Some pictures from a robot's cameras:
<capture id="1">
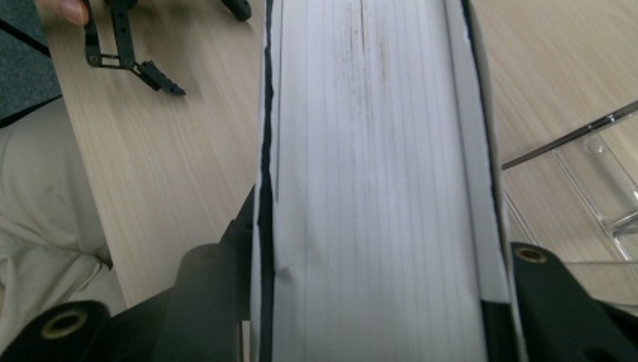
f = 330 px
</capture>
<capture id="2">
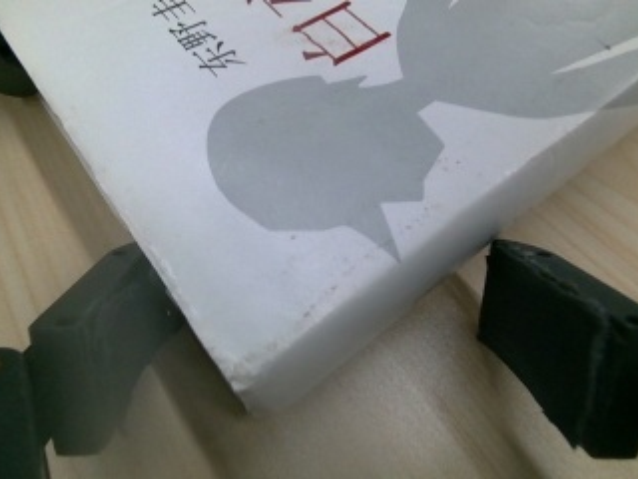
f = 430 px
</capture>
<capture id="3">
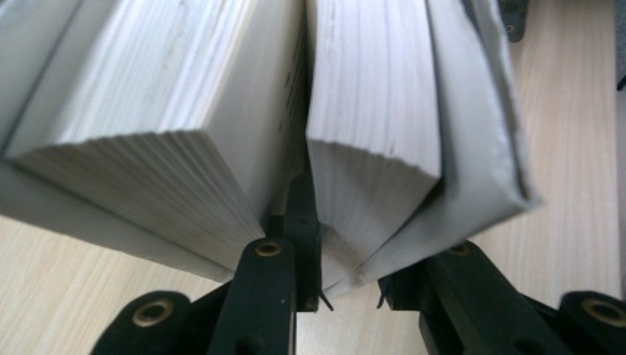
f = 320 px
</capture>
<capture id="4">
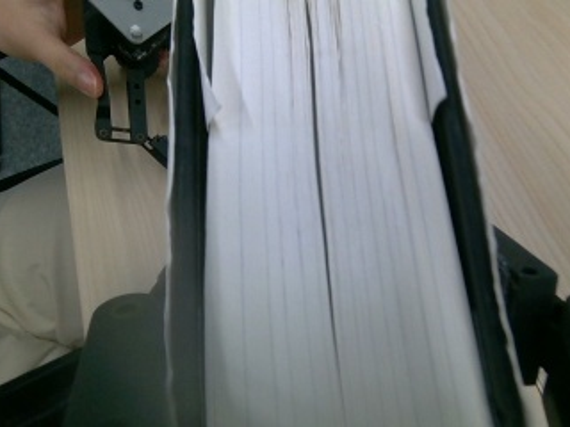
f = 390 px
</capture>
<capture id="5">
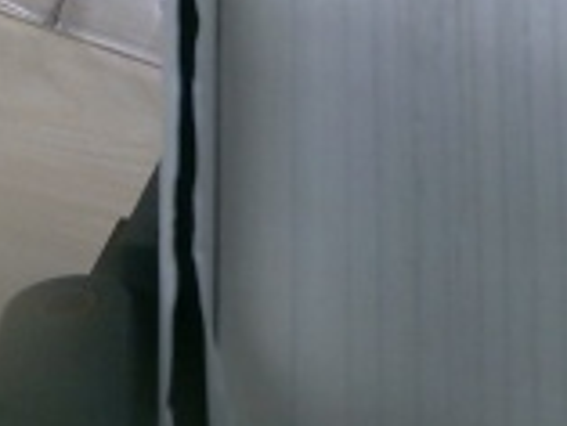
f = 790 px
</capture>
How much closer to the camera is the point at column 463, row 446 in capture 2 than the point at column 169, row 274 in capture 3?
0.156 metres
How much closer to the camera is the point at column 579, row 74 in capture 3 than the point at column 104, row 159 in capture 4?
0.074 metres
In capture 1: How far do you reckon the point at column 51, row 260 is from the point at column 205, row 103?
~0.244 metres
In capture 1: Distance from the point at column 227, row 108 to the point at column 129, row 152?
~0.095 metres
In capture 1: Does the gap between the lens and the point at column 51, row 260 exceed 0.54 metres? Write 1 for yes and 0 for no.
0
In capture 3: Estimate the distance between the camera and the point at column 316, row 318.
~0.222 metres
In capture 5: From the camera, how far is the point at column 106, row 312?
~0.077 metres
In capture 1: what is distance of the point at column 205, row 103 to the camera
~0.297 metres
